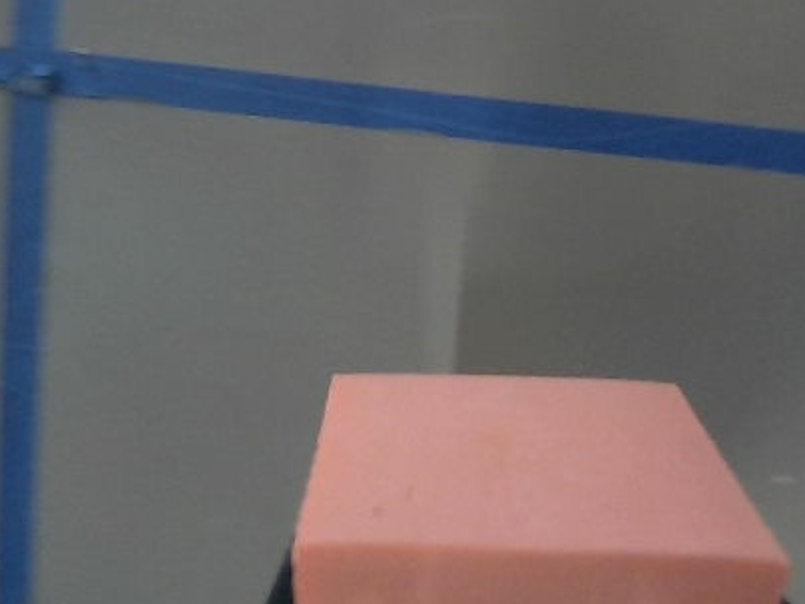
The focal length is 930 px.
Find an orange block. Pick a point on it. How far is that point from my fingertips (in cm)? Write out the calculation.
Where the fingertips would meet: at (509, 571), depth ≈ 16.0 cm
Orange block: at (523, 545), depth ≈ 12.2 cm
Forward = object depth − fingertip depth = 12.2 − 16.0 = -3.8 cm
Right of the fingertips ≈ -0.1 cm
Down from the fingertips ≈ -1.8 cm
Total distance = √(forward² + right² + down²) = √((-3.8)² + (-0.1)² + (-1.8)²) = 4.2 cm
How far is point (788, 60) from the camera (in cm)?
21.1
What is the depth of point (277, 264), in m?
0.217
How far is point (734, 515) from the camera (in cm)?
13.2
